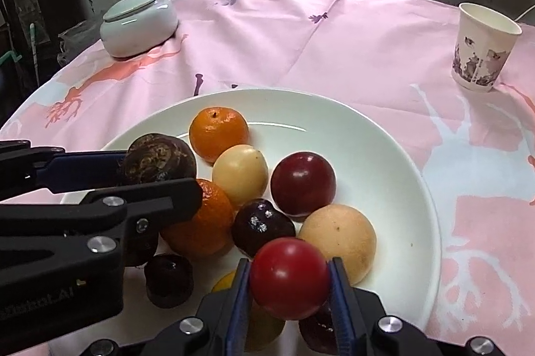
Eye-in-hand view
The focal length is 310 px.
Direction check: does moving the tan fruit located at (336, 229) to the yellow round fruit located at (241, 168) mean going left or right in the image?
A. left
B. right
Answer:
A
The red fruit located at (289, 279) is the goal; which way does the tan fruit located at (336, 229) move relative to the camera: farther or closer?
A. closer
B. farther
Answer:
A
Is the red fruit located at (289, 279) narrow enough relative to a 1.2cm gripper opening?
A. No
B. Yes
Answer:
A
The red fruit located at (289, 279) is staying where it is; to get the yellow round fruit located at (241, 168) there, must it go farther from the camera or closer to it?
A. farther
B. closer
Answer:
B
